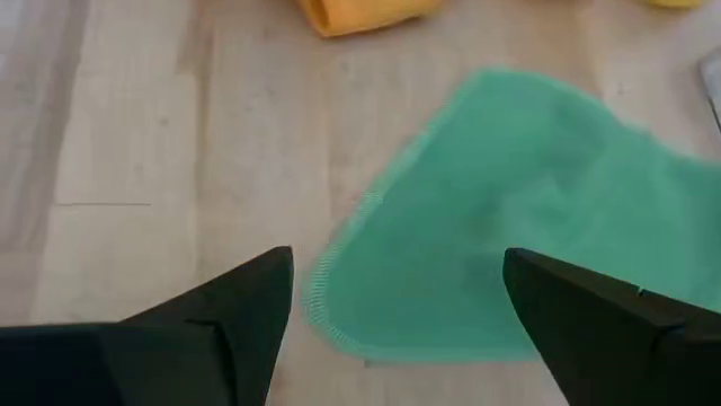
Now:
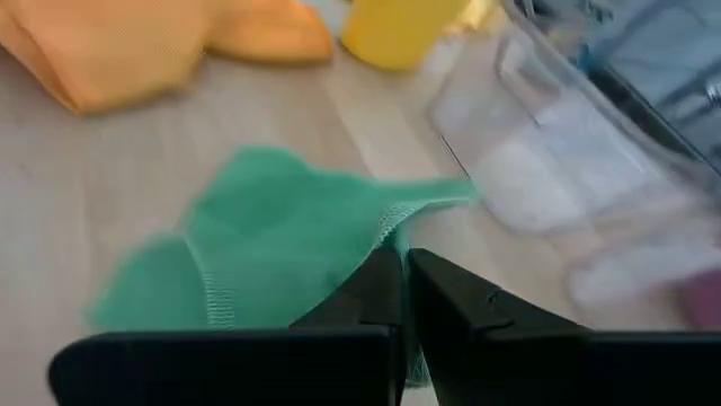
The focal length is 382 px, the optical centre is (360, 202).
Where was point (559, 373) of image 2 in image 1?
on the gripper
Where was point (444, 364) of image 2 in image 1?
on the gripper
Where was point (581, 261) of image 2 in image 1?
out of view
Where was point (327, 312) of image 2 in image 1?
on the gripper
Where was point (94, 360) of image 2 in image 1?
on the gripper
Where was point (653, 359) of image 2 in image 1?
on the gripper
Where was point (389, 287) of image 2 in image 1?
on the gripper
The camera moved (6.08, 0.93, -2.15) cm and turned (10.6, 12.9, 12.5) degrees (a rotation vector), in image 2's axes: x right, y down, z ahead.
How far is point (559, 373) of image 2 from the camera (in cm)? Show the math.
Match in image 1: it moves with the camera, so can't triangulate
Depth ≈ 4.3 cm
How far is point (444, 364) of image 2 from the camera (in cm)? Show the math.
Match in image 1: it moves with the camera, so can't triangulate
Depth ≈ 8.3 cm
